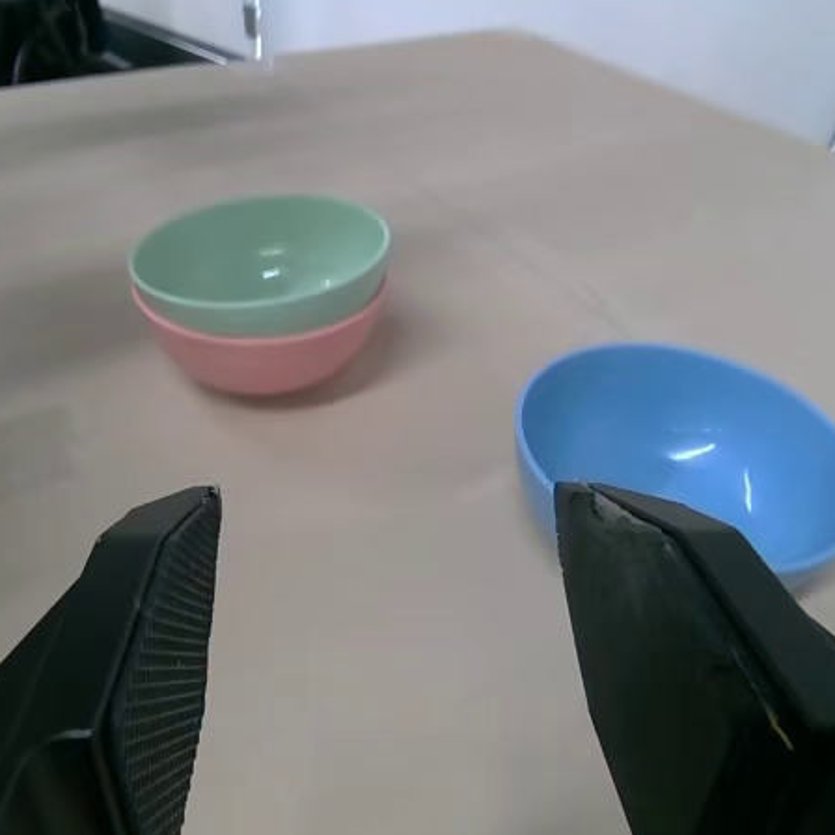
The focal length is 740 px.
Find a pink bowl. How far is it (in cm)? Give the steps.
Pixel: (261, 355)
Edges: (160, 342), (365, 338)
Apparent size = sqrt((365 - 160)**2 + (342 - 338)**2) = 205 px
Physical size ~ 9.7 cm
Depth = focal length * physical size / apparent size = 740 * 9.7 / 205 = 35.0 cm
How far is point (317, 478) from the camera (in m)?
0.34
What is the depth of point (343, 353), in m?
0.35
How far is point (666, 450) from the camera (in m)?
0.33
